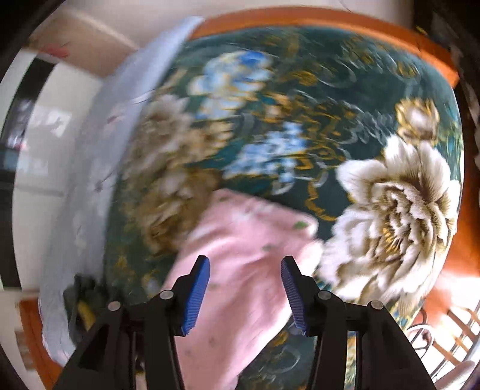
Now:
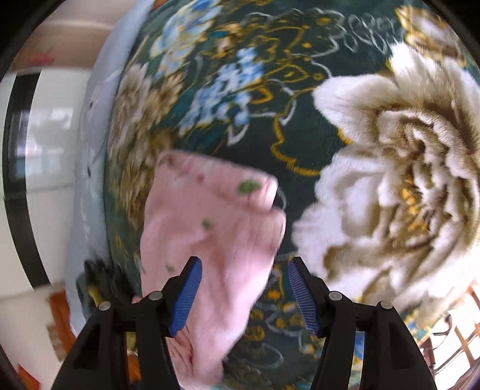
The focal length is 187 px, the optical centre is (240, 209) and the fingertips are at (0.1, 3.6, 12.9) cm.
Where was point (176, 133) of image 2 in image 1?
[221, 175]
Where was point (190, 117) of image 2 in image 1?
[239, 165]
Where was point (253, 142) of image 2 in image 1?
[294, 195]
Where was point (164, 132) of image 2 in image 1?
[207, 171]
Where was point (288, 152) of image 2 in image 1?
[319, 205]
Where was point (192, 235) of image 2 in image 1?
[248, 257]
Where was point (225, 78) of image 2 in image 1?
[274, 143]
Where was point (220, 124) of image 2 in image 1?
[267, 178]
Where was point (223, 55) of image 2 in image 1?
[274, 121]
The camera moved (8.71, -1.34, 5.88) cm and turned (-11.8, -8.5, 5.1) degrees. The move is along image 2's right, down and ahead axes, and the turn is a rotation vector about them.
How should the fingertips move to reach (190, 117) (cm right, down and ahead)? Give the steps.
Same point in image 1: (239, 165)
Lens distortion: too large to triangulate
Estimated depth ~ 19.3 cm
Right of the camera ~ -5.8 cm
Down from the camera ~ -10.8 cm
From the fingertips = (right, down, depth) - fingertips = (-5.8, -10.8, 19.3) - (0.1, 3.6, 12.9) = (-5.9, -14.4, 6.4) cm
Between the fingers? no
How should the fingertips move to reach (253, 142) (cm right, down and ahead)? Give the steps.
Same point in image 1: (294, 195)
Lens distortion: small
Without the rotation = (294, 195) rotated by (11.8, 8.5, -5.1) degrees = (325, 146)
Disparity in x = 325 - 253 = 72 px
Pixels from centre = 325 - 240 = 85 px
Depth = (focal length * move right - pixels from centre * move ahead) / disparity = (187 * 8.71 - 85 * 5.88) / 72 = (1628.77 - 499.8) / 72 = 1128.97 / 72 = 15.7 cm
Right of the camera ~ 1.1 cm
Down from the camera ~ -6.0 cm
From the fingertips = (right, down, depth) - fingertips = (1.1, -6.0, 15.7) - (0.1, 3.6, 12.9) = (1.0, -9.6, 2.8) cm
Between the fingers? no
